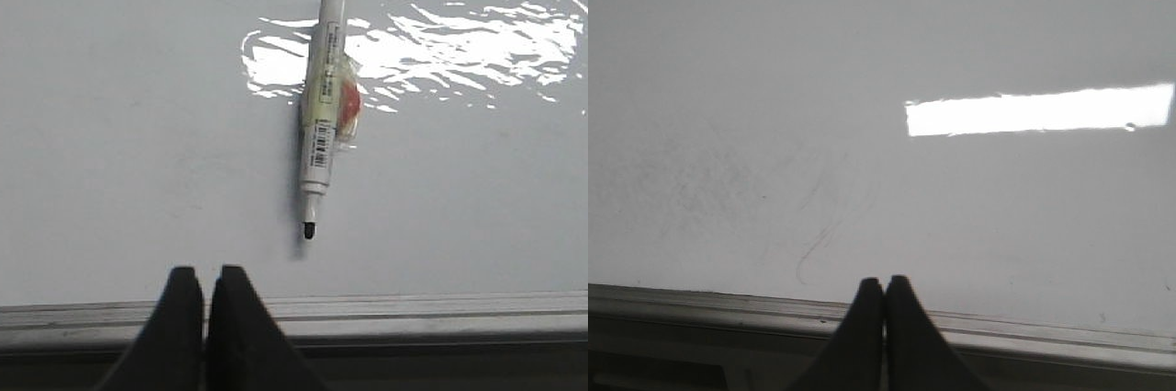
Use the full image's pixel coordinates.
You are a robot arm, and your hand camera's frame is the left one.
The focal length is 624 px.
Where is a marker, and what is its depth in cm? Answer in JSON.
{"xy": [323, 108], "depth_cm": 30.4}
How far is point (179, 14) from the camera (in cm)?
35.4
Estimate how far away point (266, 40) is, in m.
0.347
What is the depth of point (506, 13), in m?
0.351
